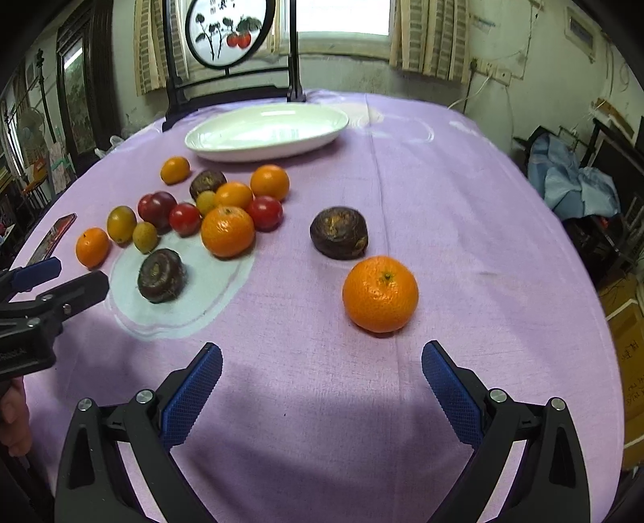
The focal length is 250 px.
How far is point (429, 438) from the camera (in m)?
0.104
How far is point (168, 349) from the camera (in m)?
0.136
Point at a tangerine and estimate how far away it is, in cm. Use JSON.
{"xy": [381, 289], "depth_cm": 12.9}
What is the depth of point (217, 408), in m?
0.116
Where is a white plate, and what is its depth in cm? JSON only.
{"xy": [256, 133], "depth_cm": 36.1}
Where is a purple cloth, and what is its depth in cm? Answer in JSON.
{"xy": [323, 420], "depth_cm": 11.5}
